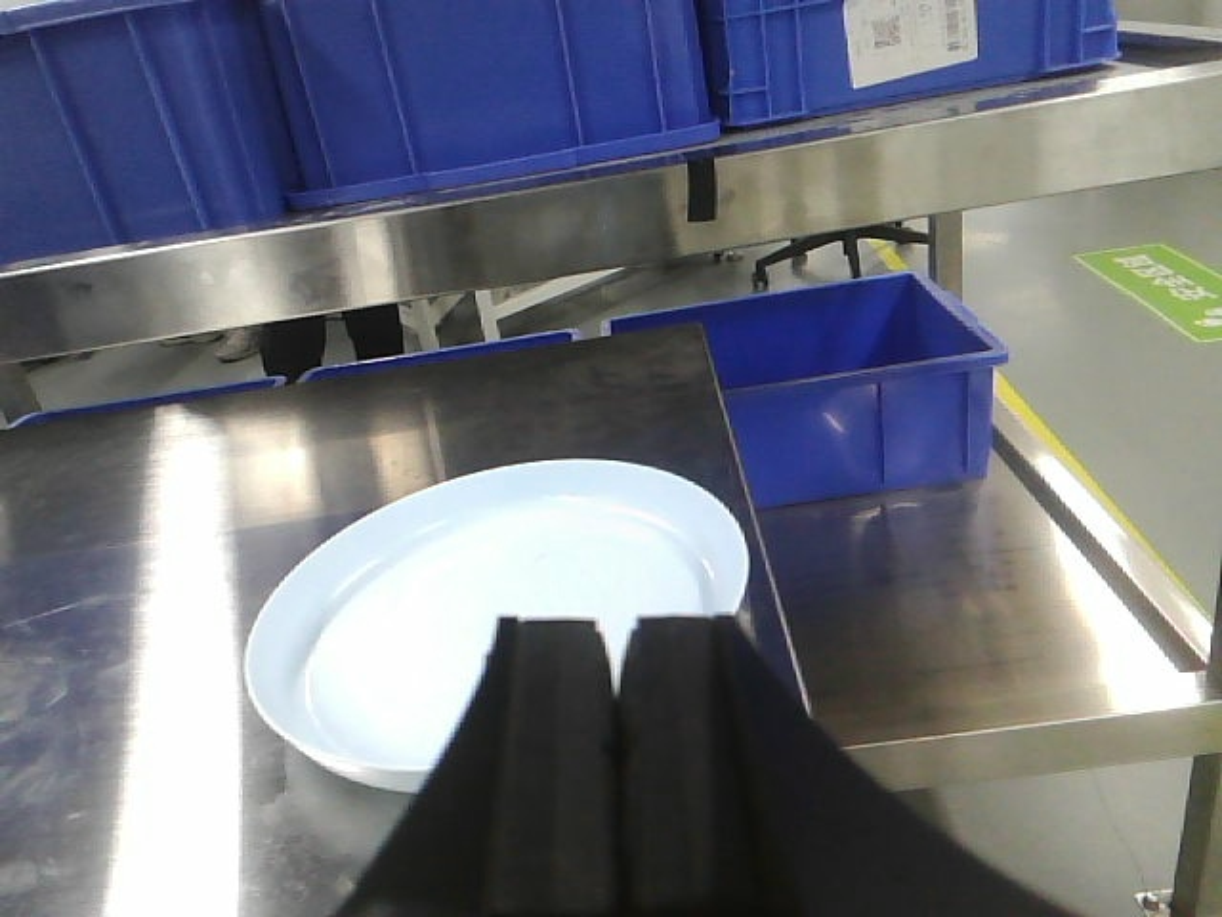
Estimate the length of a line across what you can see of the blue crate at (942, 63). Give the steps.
True size ≈ 30.3 cm
Edge pixels: (705, 63), (1100, 63)
Size in the image = 1100 - 705 = 395 px
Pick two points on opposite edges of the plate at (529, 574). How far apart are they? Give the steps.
True size ≈ 18.0 cm
Edge pixels: (267, 721), (695, 483)
Size in the image = √((695 - 267)² + (721 - 483)²) = 490 px
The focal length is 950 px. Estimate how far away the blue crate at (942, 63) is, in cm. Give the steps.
Distance from the camera = focal length × true size / size in the image = 950 × 30.3 / 395 = 72.9 cm
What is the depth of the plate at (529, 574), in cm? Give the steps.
Distance from the camera = focal length × true size / size in the image = 950 × 18.0 / 490 = 34.9 cm
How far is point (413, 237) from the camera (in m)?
0.607
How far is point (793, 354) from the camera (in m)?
1.416
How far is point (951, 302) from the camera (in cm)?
123.2
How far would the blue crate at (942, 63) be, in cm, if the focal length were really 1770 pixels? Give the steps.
Distance from the camera = focal length × true size / size in the image = 1770 × 30.3 / 395 = 135.8 cm
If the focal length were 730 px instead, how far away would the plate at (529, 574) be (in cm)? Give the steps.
Distance from the camera = focal length × true size / size in the image = 730 × 18.0 / 490 = 26.8 cm
